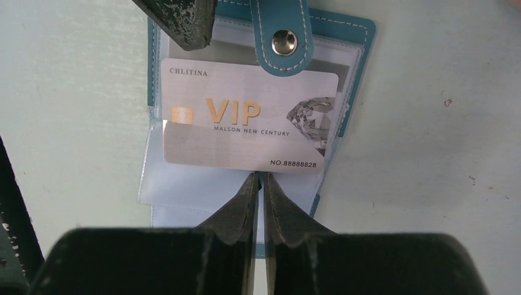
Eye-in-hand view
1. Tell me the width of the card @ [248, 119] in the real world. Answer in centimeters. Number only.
5.3
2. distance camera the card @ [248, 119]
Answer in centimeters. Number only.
13.2
